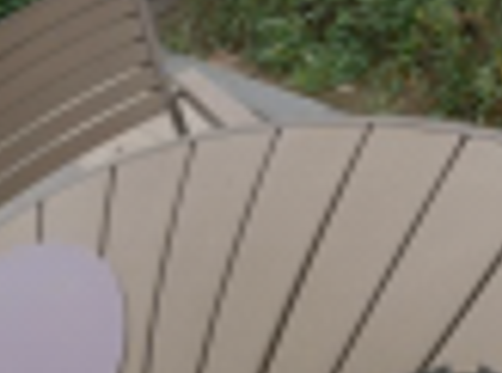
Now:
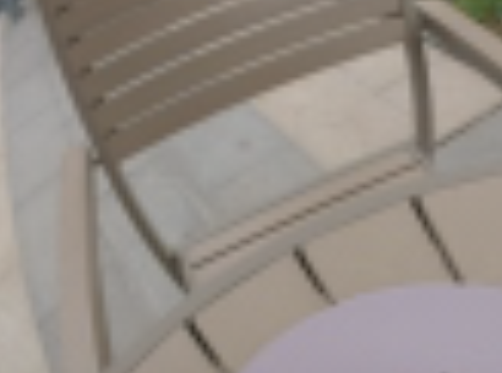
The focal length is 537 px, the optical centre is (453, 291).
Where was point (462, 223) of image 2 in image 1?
[66, 206]
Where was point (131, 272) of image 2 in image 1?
hidden
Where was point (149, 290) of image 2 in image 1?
hidden
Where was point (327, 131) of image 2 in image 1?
hidden
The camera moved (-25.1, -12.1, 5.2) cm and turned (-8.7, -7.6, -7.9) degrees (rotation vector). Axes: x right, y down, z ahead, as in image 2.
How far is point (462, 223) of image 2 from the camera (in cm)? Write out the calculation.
In image 1: (66, 206)
Lens distortion: too large to triangulate
Depth by eye: about 30.7 cm
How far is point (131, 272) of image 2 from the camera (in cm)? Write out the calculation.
In image 1: hidden, so can't triangulate
Depth by eye: about 123.9 cm
